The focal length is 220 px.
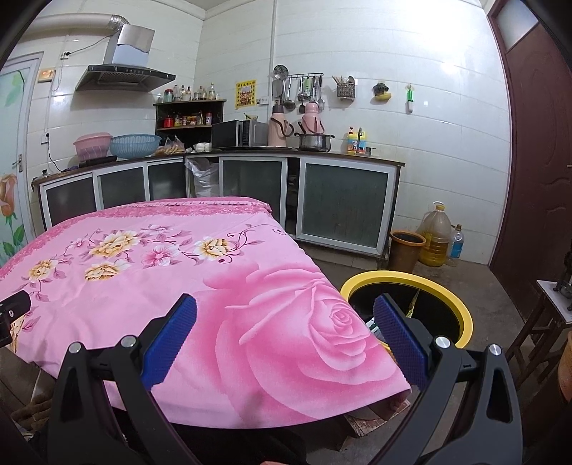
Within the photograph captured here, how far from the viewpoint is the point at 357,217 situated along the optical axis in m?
1.36

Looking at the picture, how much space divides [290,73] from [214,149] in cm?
106.9

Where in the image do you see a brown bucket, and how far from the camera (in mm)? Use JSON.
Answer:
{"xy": [405, 245], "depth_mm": 1277}

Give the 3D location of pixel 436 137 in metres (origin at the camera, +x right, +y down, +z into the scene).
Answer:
(1.260, -0.793, 1.395)

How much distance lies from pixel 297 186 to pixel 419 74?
4.982 ft

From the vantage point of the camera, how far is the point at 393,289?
45.0 centimetres

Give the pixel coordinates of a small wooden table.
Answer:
(551, 315)

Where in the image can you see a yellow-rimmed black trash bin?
(410, 307)

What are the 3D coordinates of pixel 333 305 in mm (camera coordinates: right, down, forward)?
(62, 95, 273)

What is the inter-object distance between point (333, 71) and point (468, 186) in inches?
62.16

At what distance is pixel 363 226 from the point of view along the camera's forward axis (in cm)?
136.3

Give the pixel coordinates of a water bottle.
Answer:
(456, 241)

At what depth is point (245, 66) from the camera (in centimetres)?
187.1

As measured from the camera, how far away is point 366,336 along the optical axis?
221mm

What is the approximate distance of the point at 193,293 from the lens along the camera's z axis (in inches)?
11.11

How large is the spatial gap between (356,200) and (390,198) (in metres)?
0.22

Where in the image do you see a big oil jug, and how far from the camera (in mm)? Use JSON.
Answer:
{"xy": [435, 235], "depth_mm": 1452}

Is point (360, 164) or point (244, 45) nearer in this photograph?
point (360, 164)

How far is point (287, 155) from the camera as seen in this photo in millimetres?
1432

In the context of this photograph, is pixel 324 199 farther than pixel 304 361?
Yes

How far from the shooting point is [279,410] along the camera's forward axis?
0.481 feet

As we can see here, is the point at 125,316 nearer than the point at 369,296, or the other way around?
the point at 125,316
